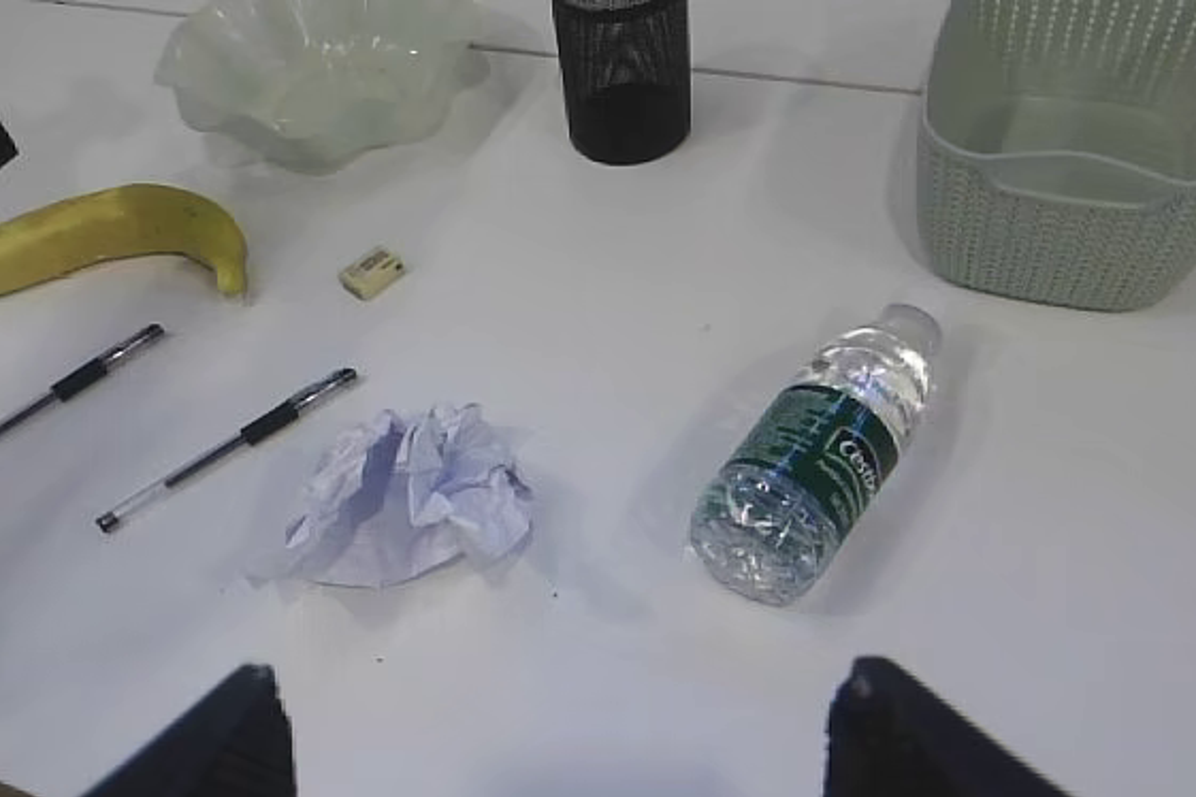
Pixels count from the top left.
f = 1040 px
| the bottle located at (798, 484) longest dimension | 16 centimetres. |
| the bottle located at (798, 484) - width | 6 centimetres. |
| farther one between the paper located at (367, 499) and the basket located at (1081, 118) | The basket. |
